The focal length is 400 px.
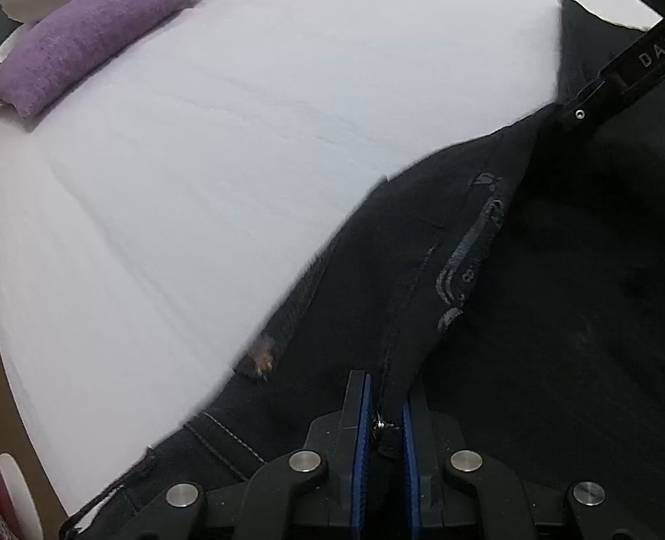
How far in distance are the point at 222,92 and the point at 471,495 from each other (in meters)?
0.451

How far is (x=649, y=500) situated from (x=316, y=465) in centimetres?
15.8

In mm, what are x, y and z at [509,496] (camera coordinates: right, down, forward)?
(31, 42, 59)

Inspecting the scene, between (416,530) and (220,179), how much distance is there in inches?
12.39

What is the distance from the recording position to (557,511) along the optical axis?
57 mm

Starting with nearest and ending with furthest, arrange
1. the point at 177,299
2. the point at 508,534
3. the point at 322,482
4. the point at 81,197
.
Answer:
the point at 508,534 → the point at 322,482 → the point at 177,299 → the point at 81,197

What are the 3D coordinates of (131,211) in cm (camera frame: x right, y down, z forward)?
(-18.7, -5.5, 33.4)

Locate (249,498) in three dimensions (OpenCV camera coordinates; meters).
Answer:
(-0.017, 0.042, 0.064)

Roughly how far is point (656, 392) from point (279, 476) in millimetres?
171

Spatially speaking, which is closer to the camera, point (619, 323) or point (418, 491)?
point (418, 491)

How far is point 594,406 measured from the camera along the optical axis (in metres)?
0.135

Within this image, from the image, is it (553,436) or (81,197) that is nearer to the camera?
(553,436)

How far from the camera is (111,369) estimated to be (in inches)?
10.11

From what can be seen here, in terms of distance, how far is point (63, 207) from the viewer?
0.376 metres

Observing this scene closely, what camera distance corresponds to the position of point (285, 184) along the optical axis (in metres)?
0.306

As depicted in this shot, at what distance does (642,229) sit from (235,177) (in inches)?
11.85

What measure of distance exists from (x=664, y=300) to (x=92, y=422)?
369 mm

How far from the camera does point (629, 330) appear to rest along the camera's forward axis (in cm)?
15.0

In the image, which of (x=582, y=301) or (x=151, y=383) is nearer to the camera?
(x=582, y=301)

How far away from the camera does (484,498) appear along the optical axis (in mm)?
60

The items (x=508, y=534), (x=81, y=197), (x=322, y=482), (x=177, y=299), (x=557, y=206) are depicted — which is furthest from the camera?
(x=81, y=197)

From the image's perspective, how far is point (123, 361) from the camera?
25.8cm

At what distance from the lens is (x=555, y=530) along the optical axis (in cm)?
5.4
